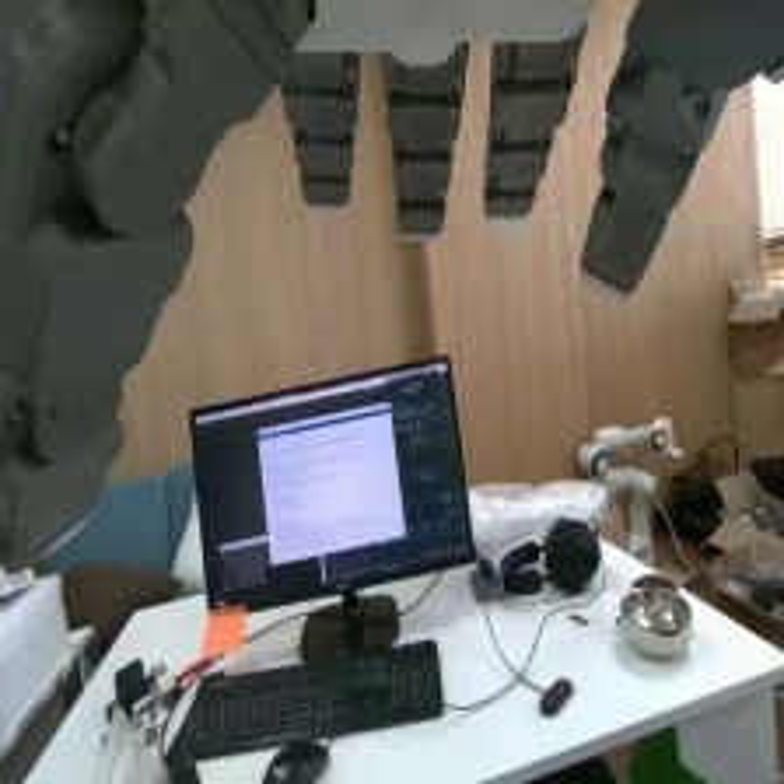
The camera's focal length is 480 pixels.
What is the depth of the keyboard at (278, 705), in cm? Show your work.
Physical span ≈ 42.8 cm
Endpoints: (190, 720), (439, 680)
Span in the image = √((439 − 190)² + (720 − 680)²) = 252 px
Distance = focal length × physical span / span in the image = 480 × 42.8 / 252 = 81.5 cm
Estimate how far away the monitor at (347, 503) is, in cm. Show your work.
Physical span ≈ 53.2 cm
Endpoints: (202, 522), (462, 489)
Span in the image = √((462 − 202)² + (522 − 489)²) = 262 px
Distance = focal length × physical span / span in the image = 480 × 53.2 / 262 = 97.5 cm
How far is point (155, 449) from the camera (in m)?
2.53
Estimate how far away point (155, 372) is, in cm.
252.5
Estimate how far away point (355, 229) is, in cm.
270.7
